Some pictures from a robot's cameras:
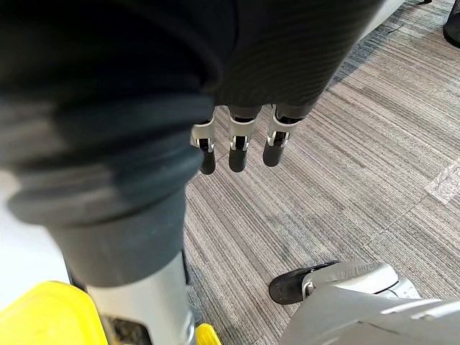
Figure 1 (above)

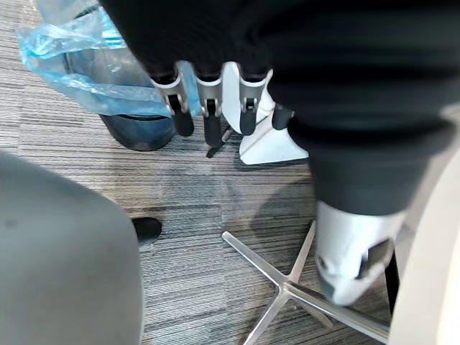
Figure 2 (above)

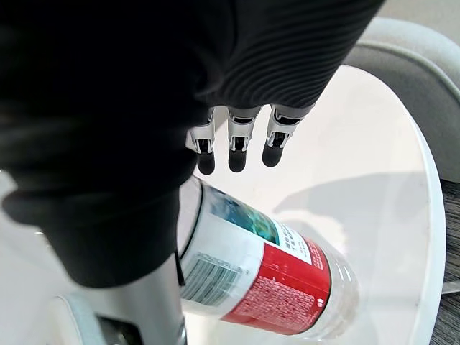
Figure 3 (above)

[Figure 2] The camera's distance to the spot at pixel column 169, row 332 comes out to 21 inches.
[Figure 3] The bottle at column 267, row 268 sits 4 inches from the camera.
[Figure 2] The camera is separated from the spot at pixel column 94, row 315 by 5 inches.
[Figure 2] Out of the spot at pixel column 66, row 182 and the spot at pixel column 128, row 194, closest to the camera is the spot at pixel column 66, row 182.
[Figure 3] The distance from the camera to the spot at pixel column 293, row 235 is 5 inches.
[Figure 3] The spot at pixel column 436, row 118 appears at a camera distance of 11 inches.
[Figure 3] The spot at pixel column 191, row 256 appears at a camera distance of 4 inches.
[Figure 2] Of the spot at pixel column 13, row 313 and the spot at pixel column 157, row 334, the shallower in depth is the spot at pixel column 13, row 313.
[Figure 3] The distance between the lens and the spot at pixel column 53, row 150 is 2 inches.
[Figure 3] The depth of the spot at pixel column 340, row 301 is 6 inches.
